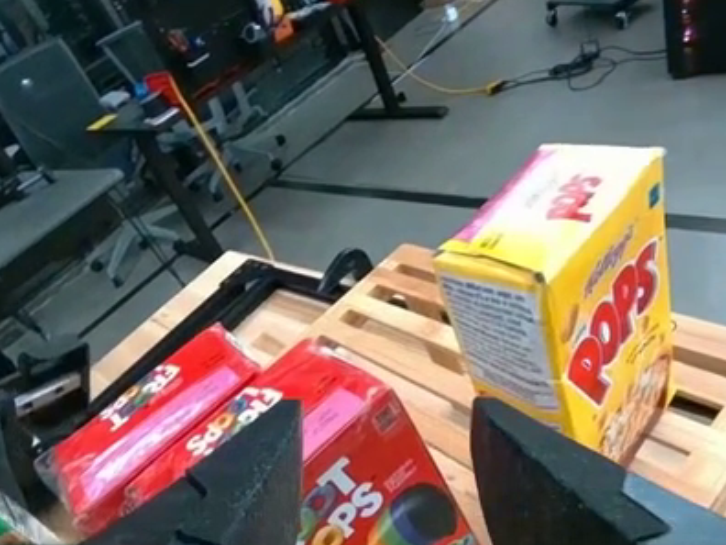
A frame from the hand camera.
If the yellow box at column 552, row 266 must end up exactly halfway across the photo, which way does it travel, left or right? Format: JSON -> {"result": "left"}
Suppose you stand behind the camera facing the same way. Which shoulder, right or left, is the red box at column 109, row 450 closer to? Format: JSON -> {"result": "left"}
